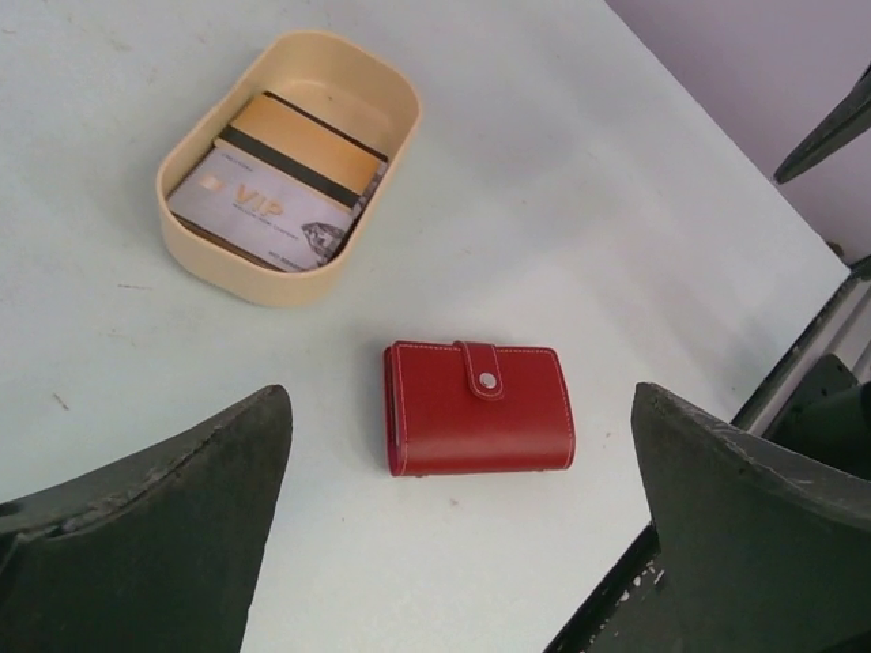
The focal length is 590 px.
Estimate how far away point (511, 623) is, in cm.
30.0
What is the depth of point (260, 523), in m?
0.126
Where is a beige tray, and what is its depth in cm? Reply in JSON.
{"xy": [313, 68], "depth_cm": 39.4}
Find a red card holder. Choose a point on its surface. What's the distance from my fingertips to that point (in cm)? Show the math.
Where the fingertips would meet: pixel (461, 398), depth ≈ 14.9 cm
Red card holder: pixel (478, 411), depth ≈ 31.6 cm
Ahead = object depth − fingertip depth = 31.6 − 14.9 = 16.7 cm
Right of the fingertips ≈ 0.8 cm
Down from the fingertips ≈ 2.7 cm
Total distance = √(ahead² + right² + down²) = √(16.7² + 0.8² + 2.7²) = 16.9 cm
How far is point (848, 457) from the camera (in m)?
0.390
